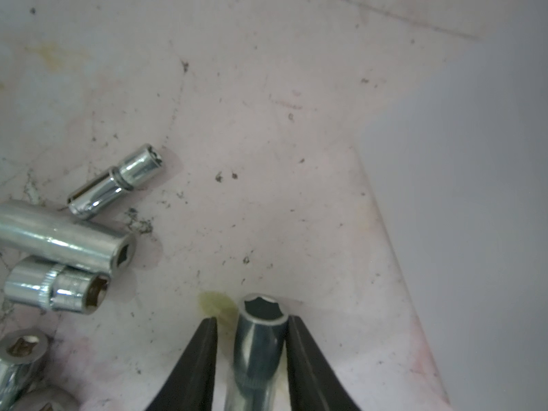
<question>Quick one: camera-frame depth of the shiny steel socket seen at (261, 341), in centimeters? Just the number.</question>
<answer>8.6</answer>
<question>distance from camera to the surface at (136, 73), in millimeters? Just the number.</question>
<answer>85</answer>
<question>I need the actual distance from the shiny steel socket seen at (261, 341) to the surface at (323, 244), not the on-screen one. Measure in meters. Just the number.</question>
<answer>0.044</answer>
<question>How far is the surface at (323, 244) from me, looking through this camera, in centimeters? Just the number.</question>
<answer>10.1</answer>
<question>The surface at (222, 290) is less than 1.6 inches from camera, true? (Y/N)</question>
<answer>N</answer>
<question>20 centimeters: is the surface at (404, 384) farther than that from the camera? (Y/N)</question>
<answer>N</answer>
